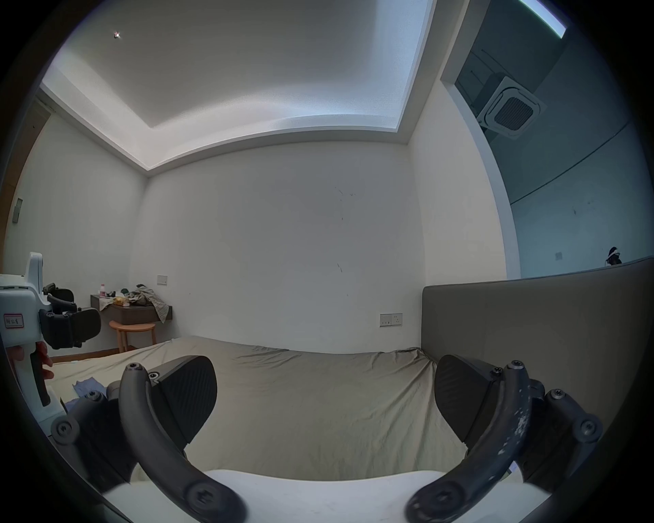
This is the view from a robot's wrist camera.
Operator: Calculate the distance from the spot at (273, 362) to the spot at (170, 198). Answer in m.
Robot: 2.07 m
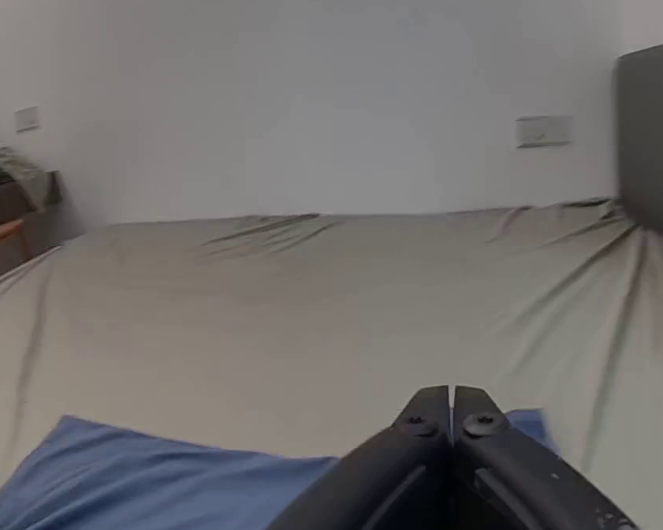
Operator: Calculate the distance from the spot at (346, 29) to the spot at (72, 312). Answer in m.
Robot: 1.14 m
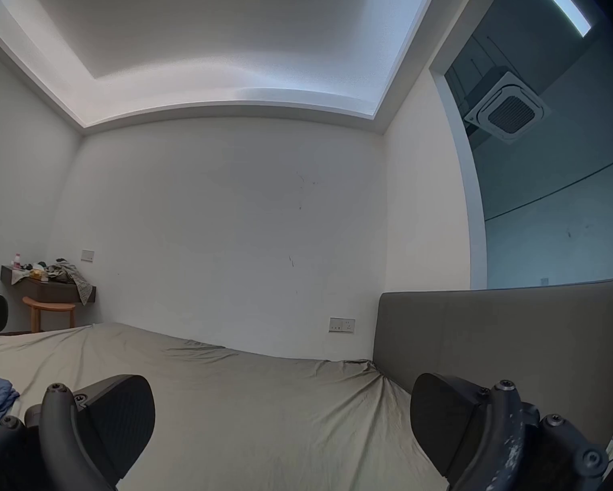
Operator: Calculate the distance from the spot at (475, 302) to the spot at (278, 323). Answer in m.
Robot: 1.17 m
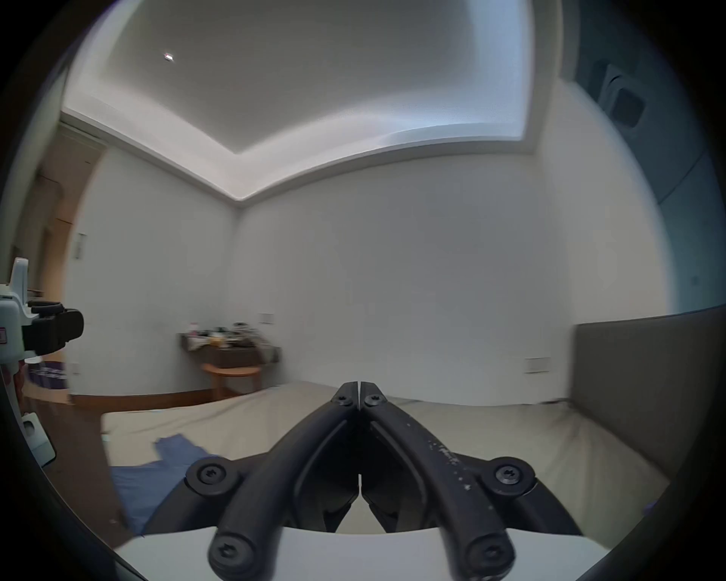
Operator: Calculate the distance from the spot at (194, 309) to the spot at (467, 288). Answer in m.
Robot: 2.58 m
